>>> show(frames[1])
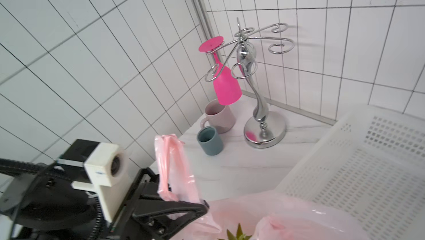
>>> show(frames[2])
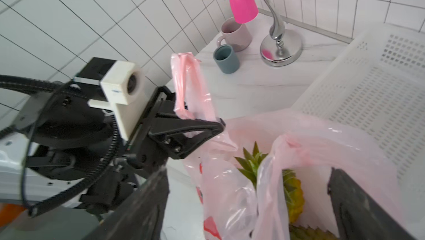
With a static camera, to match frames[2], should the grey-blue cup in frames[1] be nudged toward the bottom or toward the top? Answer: toward the top
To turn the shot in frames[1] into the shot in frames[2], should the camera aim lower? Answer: yes
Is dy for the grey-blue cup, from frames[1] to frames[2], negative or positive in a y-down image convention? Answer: negative
